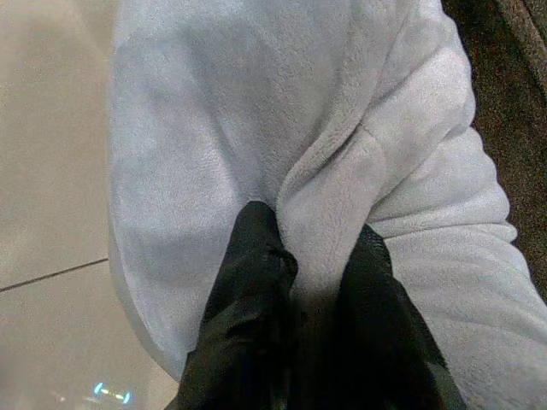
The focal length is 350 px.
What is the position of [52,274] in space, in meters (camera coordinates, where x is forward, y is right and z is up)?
(0.382, -0.245, -0.079)

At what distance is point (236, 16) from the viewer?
0.087 m

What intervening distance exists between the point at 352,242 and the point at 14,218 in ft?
1.451

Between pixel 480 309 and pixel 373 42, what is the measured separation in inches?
2.68

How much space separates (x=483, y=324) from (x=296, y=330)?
0.048 metres

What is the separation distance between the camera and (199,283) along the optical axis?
3.96 inches

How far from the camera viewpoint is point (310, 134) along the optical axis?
3.28 inches

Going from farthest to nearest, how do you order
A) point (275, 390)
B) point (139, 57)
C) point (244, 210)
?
point (139, 57) → point (244, 210) → point (275, 390)

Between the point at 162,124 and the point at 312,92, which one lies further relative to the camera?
the point at 162,124

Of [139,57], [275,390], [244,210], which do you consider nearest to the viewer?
[275,390]

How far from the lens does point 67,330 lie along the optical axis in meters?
0.369

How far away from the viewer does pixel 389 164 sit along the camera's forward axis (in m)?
0.089

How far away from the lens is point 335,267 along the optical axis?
0.217 ft

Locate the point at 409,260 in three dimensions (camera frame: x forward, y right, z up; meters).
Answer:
(0.098, 0.037, -0.016)

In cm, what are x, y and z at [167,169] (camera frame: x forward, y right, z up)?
(10.6, -3.3, 1.0)

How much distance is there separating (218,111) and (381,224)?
58 mm

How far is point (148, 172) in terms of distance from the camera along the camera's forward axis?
0.109m

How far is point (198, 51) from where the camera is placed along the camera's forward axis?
97 mm

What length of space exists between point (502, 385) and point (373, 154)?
0.052 meters

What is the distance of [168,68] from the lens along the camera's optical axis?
0.104 metres

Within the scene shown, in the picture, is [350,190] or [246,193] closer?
[350,190]

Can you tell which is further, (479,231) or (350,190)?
(479,231)
